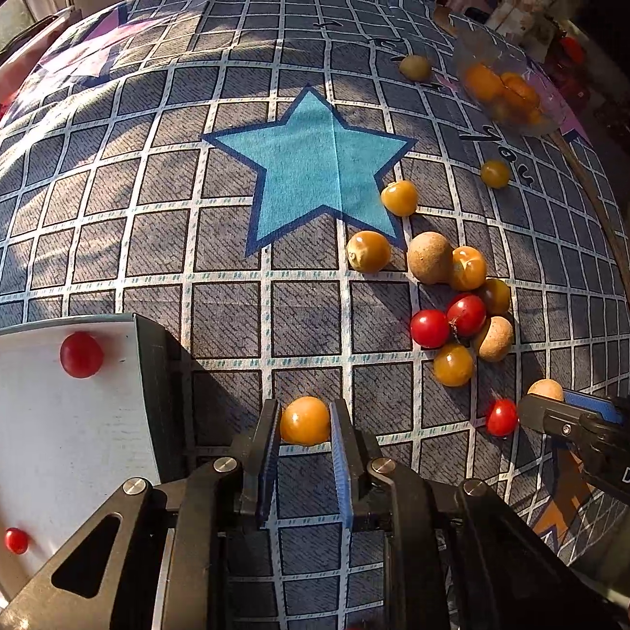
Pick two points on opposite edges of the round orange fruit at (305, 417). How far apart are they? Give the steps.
Actual size ≈ 2.0 cm
Edges: (305, 396), (305, 446)
Size in pixels = 446 - 396 = 50 px
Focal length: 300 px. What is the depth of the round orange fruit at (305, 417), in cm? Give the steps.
Depth = focal length · actual size / size in pixels = 300 · 2.0 / 50 = 12.0 cm
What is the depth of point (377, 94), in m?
0.168
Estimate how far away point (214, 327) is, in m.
0.141
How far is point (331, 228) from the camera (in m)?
0.152
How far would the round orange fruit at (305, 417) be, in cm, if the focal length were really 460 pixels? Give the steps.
Depth = focal length · actual size / size in pixels = 460 · 2.0 / 50 = 18.4 cm
